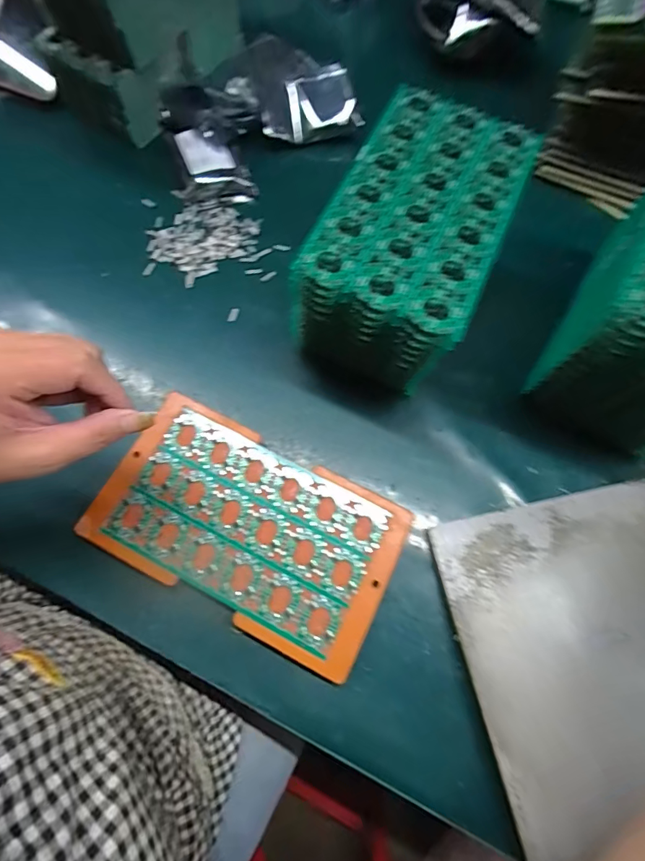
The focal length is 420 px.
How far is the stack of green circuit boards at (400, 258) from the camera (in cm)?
36.7
